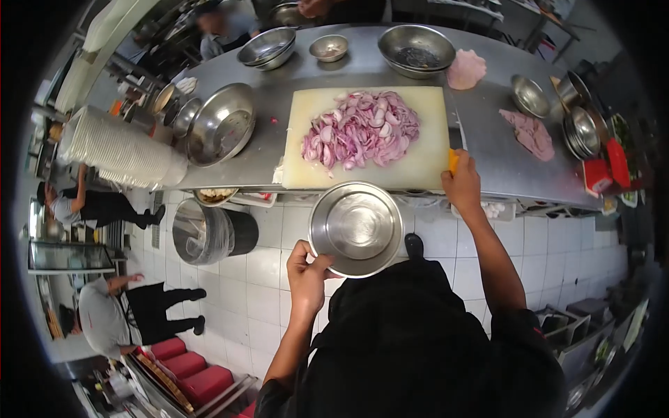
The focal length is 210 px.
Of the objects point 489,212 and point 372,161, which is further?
point 489,212

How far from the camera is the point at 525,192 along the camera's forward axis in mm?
464

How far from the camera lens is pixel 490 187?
470 mm

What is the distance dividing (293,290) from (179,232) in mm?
1207

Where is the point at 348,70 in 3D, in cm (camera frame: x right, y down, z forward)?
(2.4, -46.5, 58.5)

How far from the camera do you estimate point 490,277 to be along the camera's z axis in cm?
32.0

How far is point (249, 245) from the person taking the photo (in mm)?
1529

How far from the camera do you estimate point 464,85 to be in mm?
489

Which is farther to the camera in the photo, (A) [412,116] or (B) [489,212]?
(B) [489,212]

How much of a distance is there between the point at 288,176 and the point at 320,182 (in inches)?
3.39

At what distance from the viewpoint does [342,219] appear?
0.45 metres

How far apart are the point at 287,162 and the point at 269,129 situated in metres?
0.17

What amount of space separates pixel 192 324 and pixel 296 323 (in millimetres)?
1873

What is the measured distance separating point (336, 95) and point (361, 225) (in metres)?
0.37

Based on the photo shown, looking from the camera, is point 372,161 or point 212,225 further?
point 212,225

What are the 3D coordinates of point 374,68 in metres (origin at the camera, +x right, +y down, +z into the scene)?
(0.107, -0.458, 0.562)

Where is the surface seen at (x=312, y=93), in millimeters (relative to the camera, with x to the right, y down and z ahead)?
(-82, -343, 544)

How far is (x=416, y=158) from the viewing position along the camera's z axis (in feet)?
1.57

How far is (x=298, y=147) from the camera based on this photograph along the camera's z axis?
536mm

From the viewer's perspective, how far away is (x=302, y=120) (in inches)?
21.22

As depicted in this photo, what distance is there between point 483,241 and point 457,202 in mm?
95
